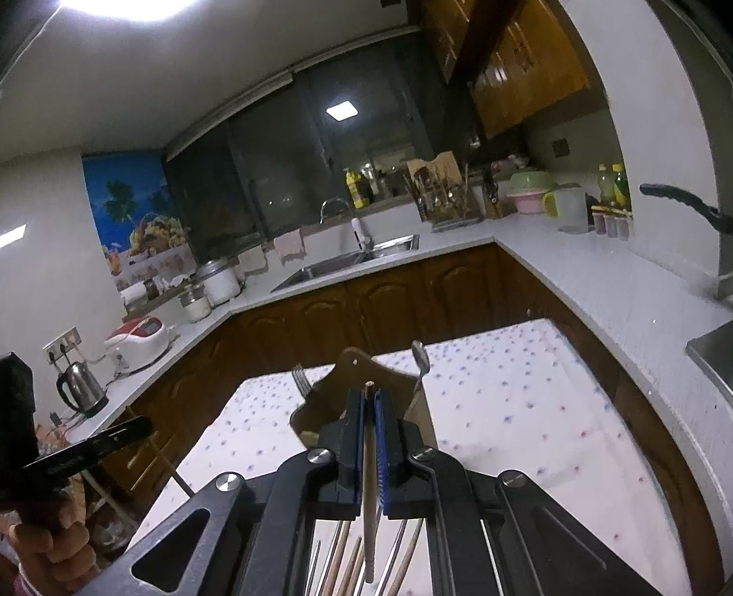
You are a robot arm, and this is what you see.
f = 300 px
Query: Please report the distance between the lens and the rice cooker @ (139, 334).
Result: 1.02 meters.
Query: Report the point-to-point distance between the rice cooker @ (139, 334) and point (494, 309).
Result: 1.64 meters.
Query: How far does point (467, 347) lie from the point of view of this shot?
Result: 0.57 meters.
Query: Quick one: depth of point (397, 296)?
Result: 1.37 meters.
Query: What is the distance between the camera and point (220, 240)?
Result: 2.22 meters.
Query: Range to point (475, 324)?
Result: 1.34 meters.
Query: how far away is point (475, 324) from point (467, 347)
Result: 0.83 meters.
Query: Tell me the distance from the viewpoint to point (494, 309).
Result: 1.30 meters.
